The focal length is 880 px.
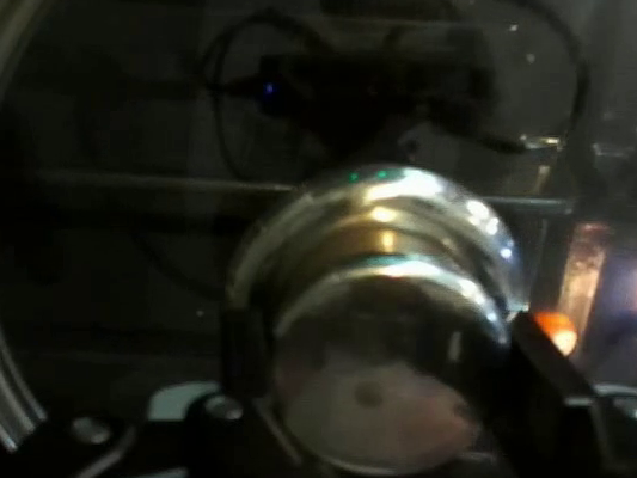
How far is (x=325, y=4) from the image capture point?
212 mm

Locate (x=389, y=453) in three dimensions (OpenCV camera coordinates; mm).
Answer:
(13, 40, 165)

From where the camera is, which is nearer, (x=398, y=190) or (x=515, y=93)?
(x=398, y=190)

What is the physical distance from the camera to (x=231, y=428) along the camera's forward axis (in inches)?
4.64

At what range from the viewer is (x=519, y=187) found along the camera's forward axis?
0.779ft

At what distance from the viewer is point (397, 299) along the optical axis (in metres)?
0.15

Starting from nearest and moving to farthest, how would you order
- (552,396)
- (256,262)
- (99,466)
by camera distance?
1. (99,466)
2. (552,396)
3. (256,262)

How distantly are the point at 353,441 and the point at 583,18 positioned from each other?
12.0 centimetres

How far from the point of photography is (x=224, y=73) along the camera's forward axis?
21.6 centimetres

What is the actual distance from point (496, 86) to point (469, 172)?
0.02 m

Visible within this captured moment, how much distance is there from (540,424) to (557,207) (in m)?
0.10

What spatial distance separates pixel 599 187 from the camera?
0.776 feet

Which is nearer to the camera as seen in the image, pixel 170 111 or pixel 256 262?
pixel 256 262

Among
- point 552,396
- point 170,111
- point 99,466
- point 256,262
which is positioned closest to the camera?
point 99,466

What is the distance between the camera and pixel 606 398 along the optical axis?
135 millimetres

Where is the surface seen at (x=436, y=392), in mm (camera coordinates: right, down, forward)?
(21, 28, 161)

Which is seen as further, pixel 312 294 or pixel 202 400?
pixel 312 294

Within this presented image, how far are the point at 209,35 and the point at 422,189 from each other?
0.07 m

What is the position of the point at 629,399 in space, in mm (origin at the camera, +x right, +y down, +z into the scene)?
(45, 24, 134)

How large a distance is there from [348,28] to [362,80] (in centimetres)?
1.4

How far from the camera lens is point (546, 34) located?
222 mm

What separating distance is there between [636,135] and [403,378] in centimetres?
10.8

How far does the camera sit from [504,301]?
0.17 meters
